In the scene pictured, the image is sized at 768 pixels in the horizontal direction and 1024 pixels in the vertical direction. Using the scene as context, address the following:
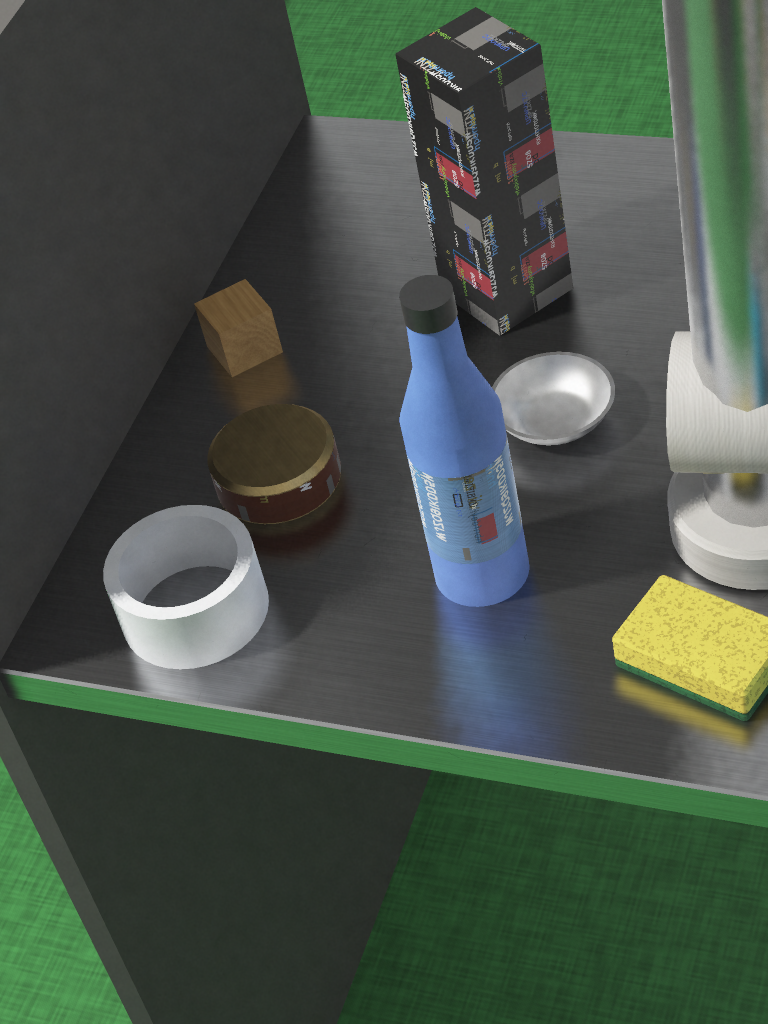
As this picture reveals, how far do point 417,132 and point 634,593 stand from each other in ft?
1.143

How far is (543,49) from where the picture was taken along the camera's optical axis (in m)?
3.098

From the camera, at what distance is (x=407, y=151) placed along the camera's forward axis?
1635 millimetres

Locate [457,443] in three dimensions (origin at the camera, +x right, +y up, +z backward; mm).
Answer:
(42, 39, -1201)

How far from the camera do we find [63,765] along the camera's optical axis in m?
1.436

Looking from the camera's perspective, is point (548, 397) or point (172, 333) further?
point (172, 333)

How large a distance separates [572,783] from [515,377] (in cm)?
31.4

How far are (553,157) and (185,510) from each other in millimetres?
344

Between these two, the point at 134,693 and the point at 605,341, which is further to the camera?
the point at 605,341

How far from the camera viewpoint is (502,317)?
4.791 feet

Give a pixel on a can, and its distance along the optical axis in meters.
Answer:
[274,463], 1.369 meters

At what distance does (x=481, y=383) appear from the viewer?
1202 millimetres

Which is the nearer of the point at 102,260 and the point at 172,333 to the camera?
the point at 102,260

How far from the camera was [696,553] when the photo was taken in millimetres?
1272

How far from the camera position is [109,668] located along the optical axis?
131.8 centimetres

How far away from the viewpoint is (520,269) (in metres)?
1.446

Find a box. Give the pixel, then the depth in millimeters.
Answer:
(487,167), 1373 millimeters

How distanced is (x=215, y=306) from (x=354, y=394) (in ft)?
0.392

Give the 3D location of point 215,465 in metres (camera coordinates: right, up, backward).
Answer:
(-0.110, 0.030, -1.377)
